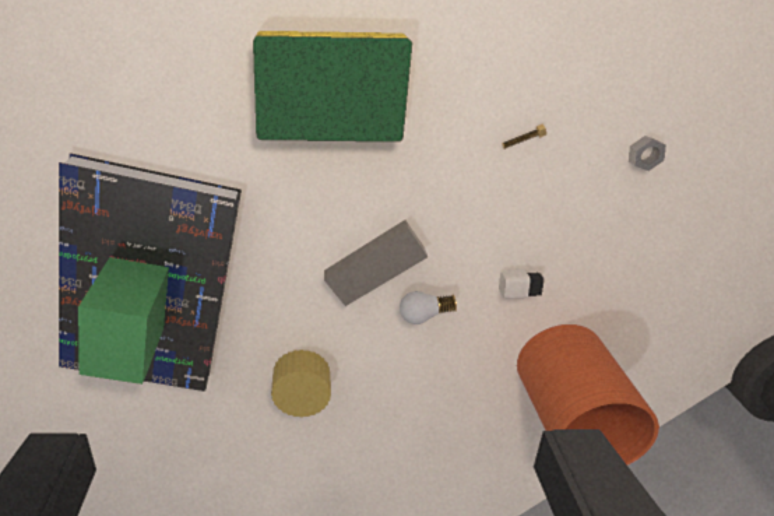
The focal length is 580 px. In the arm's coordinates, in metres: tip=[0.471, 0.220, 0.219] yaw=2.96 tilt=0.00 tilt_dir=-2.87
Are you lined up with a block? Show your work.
Block: pixel (375, 263)
Where the gripper would land: (311, 96)
Error right in the picture ≈ 0.046 m
Error up in the picture ≈ -0.123 m
Picture right, in the arm's axes = (cos(yaw), sin(yaw)) = (cos(2.96), sin(2.96)) = (-0.984, 0.181)
Picture up, in the arm's axes = (-sin(yaw), cos(yaw)) = (-0.181, -0.984)
Move = error right · picture right + error up · picture up = 0.046 · (-0.984, 0.181) + (-0.123) · (-0.181, -0.984) = (-0.023, 0.129) m
Target = tip + move = (0.471, 0.220) + (-0.023, 0.129) = (0.448, 0.349) m
Length of the move = √((-0.023)² + 0.129²) = 0.131 m
Lined up (within 0.02 m)? 0.131 ≥ 0.02, so no
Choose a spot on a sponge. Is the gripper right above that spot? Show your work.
Sponge: pixel (331, 86)
Where the gripper would land: (311, 96)
Error right in the picture ≈ 0.012 m
Error up in the picture ≈ 0.006 m
Picture right, in the arm's axes = (cos(yaw), sin(yaw)) = (cos(2.96), sin(2.96)) = (-0.984, 0.181)
Picture up, in the arm's axes = (-sin(yaw), cos(yaw)) = (-0.181, -0.984)
Move = error right · picture right + error up · picture up = 0.012 · (-0.984, 0.181) + 0.006 · (-0.181, -0.984) = (-0.013, -0.004) m
Target = tip + move = (0.471, 0.220) + (-0.013, -0.004) = (0.458, 0.216) m
Length of the move = √((-0.013)² + (-0.004)²) = 0.014 m
Lined up (within 0.02 m)? 0.014 < 0.02, so yes
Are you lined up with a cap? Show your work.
Cap: pixel (301, 383)
Where the gripper would land: (311, 96)
Error right in the picture ≈ -0.009 m
Error up in the picture ≈ -0.226 m
Picture right, in the arm's axes = (cos(yaw), sin(yaw)) = (cos(2.96), sin(2.96)) = (-0.984, 0.181)
Picture up, in the arm's axes = (-sin(yaw), cos(yaw)) = (-0.181, -0.984)
Move = error right · picture right + error up · picture up = -0.009 · (-0.984, 0.181) + (-0.226) · (-0.181, -0.984) = (0.050, 0.221) m
Target = tip + move = (0.471, 0.220) + (0.050, 0.221) = (0.521, 0.441) m
Length of the move = √(0.050² + 0.221²) = 0.227 m
Lined up (within 0.02 m)? 0.227 ≥ 0.02, so no
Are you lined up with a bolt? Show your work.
Bolt: pixel (527, 136)
Where the gripper would land: (311, 96)
Error right in the picture ≈ 0.145 m
Error up in the picture ≈ -0.031 m
Picture right, in the arm's axes = (cos(yaw), sin(yaw)) = (cos(2.96), sin(2.96)) = (-0.984, 0.181)
Picture up, in the arm's axes = (-sin(yaw), cos(yaw)) = (-0.181, -0.984)
Move = error right · picture right + error up · picture up = 0.145 · (-0.984, 0.181) + (-0.031) · (-0.181, -0.984) = (-0.137, 0.057) m
Target = tip + move = (0.471, 0.220) + (-0.137, 0.057) = (0.334, 0.277) m
Length of the move = √((-0.137)² + 0.057²) = 0.148 m
Lined up (within 0.02 m)? 0.148 ≥ 0.02, so no
